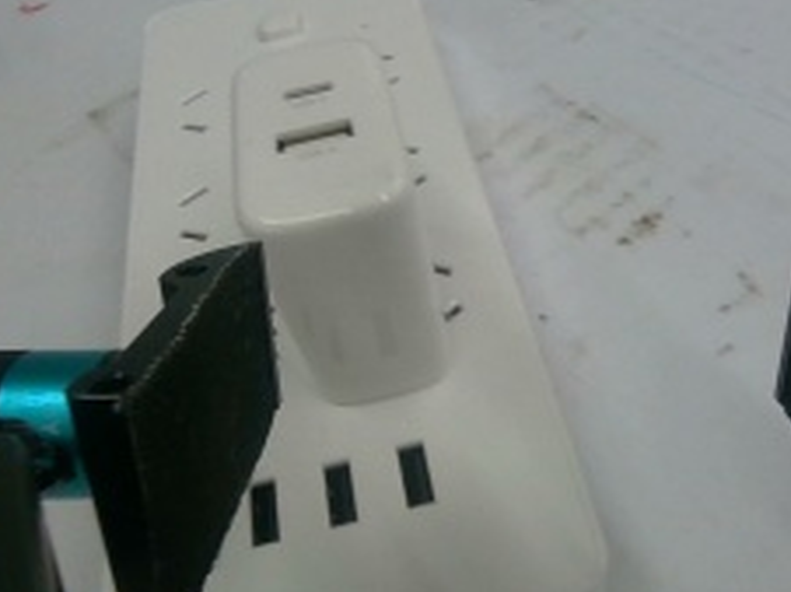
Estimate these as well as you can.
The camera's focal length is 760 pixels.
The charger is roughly 2.4cm across.
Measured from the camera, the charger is 11.8cm away.
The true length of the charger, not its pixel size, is 6.5cm.
